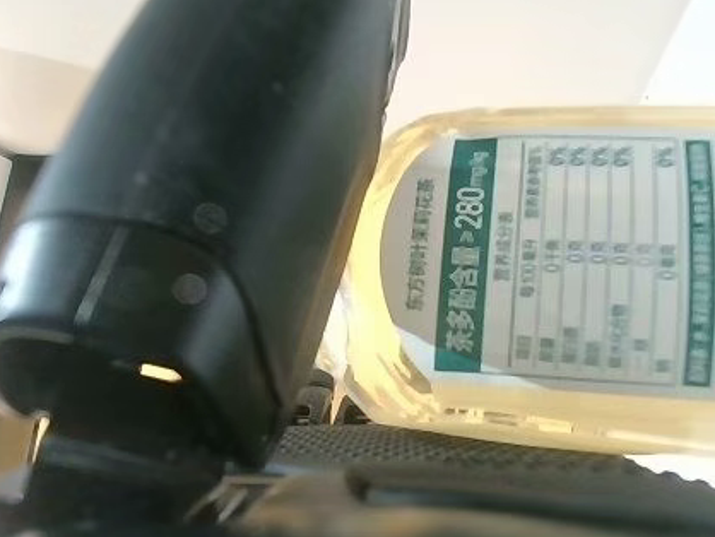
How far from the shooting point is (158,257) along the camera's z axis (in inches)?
2.07

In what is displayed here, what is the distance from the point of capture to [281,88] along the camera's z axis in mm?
62

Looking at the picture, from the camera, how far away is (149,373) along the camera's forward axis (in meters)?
0.052

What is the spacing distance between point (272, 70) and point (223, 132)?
11mm

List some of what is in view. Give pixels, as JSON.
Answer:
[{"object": "labelled bottle", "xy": [676, 281]}]

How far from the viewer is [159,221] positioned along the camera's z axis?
0.175 feet

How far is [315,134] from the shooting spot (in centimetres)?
6.5

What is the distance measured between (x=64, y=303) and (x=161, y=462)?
0.067 ft

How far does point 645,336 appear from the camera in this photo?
75 mm

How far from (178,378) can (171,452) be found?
0.011 m

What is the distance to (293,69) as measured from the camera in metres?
0.064

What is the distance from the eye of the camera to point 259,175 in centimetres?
5.9

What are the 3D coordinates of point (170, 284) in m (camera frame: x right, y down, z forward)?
(-0.019, 0.002, 0.052)

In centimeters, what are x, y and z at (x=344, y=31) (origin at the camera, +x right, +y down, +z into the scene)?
(-0.2, -3.1, 7.0)
